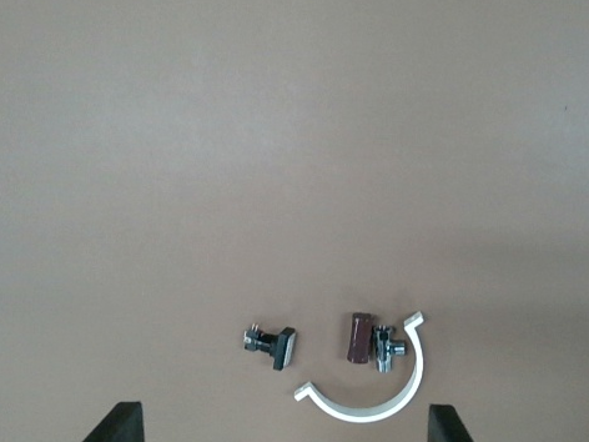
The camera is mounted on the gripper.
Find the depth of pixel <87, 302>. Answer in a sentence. That's 67.6 cm.
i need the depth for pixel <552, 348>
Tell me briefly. 60.2 cm.
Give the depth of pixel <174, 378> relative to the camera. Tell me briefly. 67.2 cm or so.
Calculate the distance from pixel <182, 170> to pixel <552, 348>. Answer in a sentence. They're about 53.3 cm apart.
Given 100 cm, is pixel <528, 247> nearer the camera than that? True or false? True
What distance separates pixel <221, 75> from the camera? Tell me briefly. About 62.2 cm from the camera.
